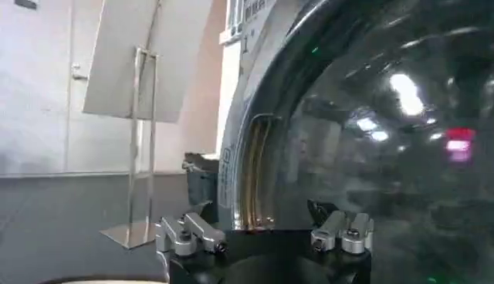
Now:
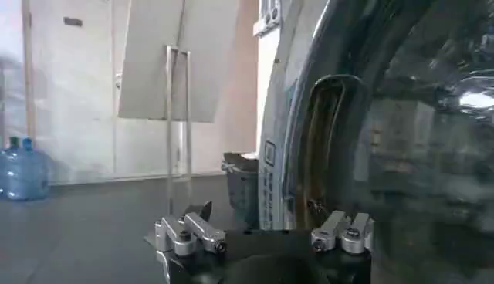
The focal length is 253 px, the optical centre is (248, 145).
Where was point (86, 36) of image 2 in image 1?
[41, 22]
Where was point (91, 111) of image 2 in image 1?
[43, 102]
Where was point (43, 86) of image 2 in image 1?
out of view
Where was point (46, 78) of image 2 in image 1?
out of view
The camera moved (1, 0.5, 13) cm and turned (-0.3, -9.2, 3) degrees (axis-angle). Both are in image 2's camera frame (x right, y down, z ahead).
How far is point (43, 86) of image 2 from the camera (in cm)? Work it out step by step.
Match in image 1: out of view, so can't triangulate
Depth by eye ≈ 217.1 cm
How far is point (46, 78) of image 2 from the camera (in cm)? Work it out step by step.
Match in image 1: out of view, so can't triangulate
Depth by eye ≈ 217.5 cm
